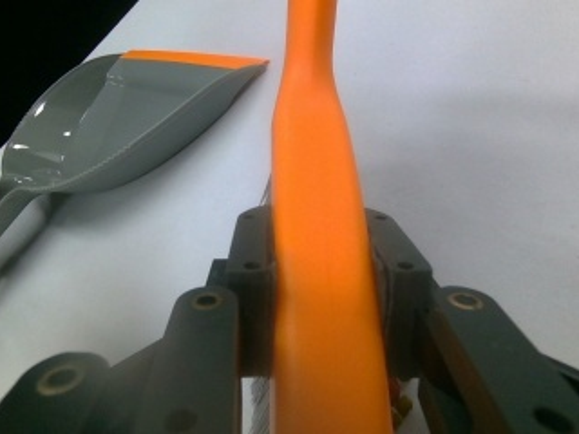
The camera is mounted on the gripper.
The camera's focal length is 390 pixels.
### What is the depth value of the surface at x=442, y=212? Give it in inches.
5.6 inches

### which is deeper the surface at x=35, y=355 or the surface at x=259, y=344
The surface at x=35, y=355

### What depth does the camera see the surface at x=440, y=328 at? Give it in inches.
2.6 inches

